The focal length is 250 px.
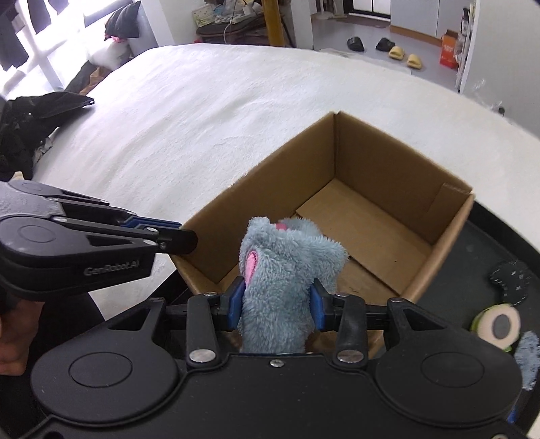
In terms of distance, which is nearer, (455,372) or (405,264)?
(455,372)

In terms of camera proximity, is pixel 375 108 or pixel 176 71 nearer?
pixel 375 108

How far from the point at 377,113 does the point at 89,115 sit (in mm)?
864

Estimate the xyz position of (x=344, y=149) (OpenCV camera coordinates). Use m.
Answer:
(0.068, -0.075, 0.244)

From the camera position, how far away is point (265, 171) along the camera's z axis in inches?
8.12

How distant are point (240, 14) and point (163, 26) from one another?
481mm

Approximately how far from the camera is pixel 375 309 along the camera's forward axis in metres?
0.089

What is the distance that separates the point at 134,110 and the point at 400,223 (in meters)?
0.659

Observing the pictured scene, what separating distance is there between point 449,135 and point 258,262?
1.304 feet

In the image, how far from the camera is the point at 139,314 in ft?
0.253

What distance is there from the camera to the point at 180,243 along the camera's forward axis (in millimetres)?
175

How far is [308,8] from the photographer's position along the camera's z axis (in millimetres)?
1219

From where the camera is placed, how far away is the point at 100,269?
87 millimetres

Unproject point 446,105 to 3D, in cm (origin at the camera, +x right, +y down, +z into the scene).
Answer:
(33.3, -23.0, 37.2)

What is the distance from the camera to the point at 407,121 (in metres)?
0.358

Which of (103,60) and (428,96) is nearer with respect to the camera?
(428,96)

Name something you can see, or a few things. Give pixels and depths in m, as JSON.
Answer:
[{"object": "grey plush paw", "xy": [281, 270], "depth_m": 0.121}, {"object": "cardboard box", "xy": [388, 175], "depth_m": 0.220}]

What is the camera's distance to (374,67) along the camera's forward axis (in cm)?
46.9
